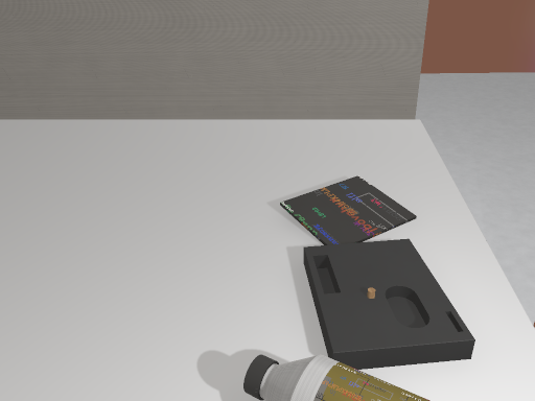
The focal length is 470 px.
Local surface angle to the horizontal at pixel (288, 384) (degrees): 43
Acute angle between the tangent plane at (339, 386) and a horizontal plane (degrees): 7
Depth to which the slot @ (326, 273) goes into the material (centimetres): 1.7
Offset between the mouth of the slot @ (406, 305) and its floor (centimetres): 1.3
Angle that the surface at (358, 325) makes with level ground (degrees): 0
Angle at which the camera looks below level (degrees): 28
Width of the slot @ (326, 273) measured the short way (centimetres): 1.6
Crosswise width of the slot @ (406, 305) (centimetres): 3.0
